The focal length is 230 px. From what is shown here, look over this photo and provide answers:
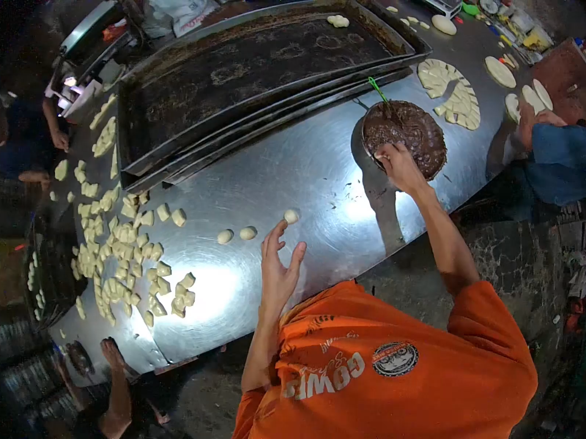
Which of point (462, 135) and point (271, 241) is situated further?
point (462, 135)

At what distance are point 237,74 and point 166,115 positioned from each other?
21.1cm

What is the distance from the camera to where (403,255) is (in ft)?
4.100

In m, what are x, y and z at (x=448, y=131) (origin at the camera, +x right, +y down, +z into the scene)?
(0.483, -0.284, 0.549)

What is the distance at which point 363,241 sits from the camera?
54.5 centimetres

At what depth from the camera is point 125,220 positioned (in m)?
0.583

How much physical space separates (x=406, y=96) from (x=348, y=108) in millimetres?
206

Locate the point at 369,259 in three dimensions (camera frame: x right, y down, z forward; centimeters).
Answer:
(19.1, 10.0, 54.0)

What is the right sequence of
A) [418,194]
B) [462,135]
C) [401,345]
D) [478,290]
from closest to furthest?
1. [401,345]
2. [478,290]
3. [418,194]
4. [462,135]

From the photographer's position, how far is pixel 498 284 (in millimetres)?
1237

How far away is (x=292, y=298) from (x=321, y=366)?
0.917 feet

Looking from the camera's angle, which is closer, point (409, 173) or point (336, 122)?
point (409, 173)

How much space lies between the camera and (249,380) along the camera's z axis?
13.89 inches

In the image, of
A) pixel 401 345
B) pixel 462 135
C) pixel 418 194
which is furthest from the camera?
pixel 462 135

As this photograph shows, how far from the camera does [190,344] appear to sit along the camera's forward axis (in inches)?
21.69

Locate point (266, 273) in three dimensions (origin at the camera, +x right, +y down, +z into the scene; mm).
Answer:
(-49, 96, 394)

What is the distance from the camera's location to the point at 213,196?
580 mm

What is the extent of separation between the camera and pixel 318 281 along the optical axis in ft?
1.791

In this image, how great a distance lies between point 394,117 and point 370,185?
206mm

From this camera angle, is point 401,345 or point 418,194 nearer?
point 401,345

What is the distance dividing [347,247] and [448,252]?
251mm

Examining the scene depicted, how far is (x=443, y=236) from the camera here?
0.363m

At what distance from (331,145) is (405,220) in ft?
0.920
